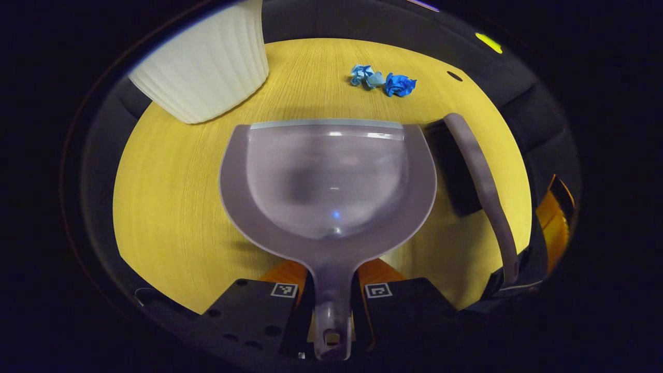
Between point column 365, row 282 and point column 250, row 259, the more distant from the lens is point column 250, row 259.
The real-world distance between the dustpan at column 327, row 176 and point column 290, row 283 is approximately 5 inches.
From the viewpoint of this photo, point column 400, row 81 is 8 inches away.
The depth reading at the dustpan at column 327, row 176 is 7 inches.
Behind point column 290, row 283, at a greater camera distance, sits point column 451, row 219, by 4 inches.
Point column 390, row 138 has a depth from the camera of 7 inches.
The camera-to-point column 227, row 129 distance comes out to 8 inches.
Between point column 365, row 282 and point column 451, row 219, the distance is 7 inches.
